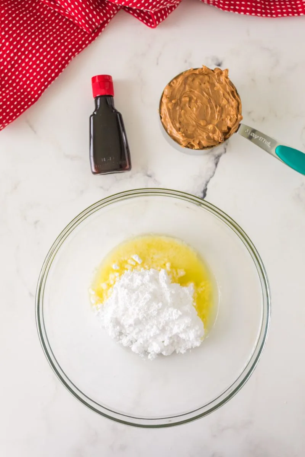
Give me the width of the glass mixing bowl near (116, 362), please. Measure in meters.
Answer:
0.233
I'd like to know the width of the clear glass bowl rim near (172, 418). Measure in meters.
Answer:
0.232
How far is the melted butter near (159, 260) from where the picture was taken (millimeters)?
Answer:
548
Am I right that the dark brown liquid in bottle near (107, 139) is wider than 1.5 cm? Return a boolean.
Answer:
True
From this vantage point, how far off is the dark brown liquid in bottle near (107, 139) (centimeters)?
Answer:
52.8
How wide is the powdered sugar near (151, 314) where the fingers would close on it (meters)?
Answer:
0.096
